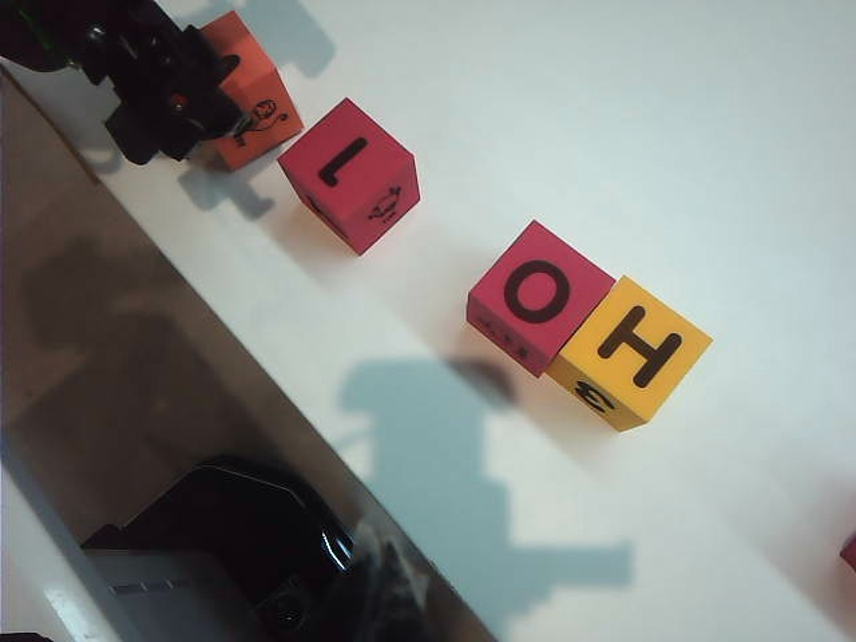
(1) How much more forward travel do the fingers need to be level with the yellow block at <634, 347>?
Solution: That'd be 17.0 centimetres.
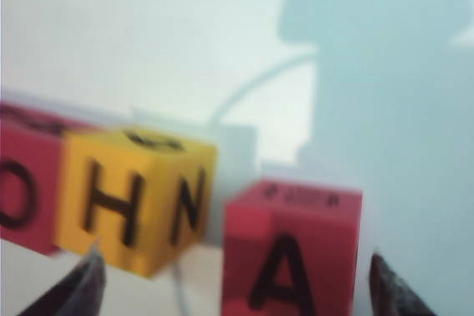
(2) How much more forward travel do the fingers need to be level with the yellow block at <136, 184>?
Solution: That'd be 5.0 centimetres.
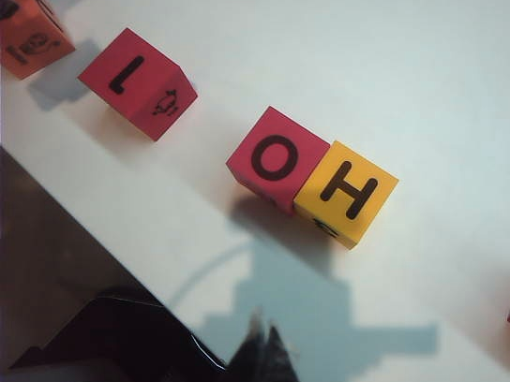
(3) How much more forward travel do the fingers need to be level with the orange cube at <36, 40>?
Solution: That'd be 26.5 centimetres.
